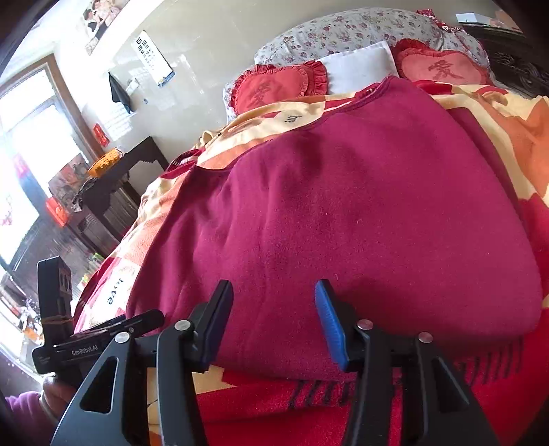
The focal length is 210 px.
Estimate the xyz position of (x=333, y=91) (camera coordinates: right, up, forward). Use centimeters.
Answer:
(19.1, 45.5, 56.4)

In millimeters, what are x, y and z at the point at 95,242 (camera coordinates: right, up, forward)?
(-1808, -118, 1554)

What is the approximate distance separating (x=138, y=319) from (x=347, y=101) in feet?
1.665

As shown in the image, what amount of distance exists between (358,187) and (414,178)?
46 millimetres

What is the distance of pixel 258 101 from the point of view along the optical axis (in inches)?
26.93

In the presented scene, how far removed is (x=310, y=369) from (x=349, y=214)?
107mm

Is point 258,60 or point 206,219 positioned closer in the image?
point 206,219

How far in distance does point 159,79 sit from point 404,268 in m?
1.743

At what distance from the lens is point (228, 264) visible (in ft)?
0.592

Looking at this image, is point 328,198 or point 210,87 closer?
point 328,198

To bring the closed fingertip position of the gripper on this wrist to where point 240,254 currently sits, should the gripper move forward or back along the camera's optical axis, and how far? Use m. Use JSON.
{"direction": "forward", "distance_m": 0.048}

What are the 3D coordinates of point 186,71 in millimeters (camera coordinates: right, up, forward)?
(-590, 1063, 1022)

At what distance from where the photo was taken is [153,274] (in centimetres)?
21.8

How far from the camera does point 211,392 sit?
0.105 m

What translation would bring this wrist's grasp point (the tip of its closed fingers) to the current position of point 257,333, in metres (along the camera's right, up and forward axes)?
(-0.013, -0.035, 0.005)

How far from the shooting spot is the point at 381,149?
0.515 feet

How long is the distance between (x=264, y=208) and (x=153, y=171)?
199.8cm

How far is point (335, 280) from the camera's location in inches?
5.13

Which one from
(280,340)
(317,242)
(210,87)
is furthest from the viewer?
(210,87)

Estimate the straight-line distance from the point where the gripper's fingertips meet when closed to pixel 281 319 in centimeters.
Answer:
2.3

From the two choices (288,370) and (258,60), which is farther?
(258,60)

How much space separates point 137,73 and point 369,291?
1.905 meters

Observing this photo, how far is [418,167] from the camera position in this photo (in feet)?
0.431

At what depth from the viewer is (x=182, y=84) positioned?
1.102 m

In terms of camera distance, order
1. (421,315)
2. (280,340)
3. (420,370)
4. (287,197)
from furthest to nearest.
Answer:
(287,197), (280,340), (421,315), (420,370)

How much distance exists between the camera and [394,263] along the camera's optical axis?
11.6 cm

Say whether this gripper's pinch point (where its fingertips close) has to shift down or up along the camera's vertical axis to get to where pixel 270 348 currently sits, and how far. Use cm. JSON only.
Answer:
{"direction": "down", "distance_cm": 4.0}
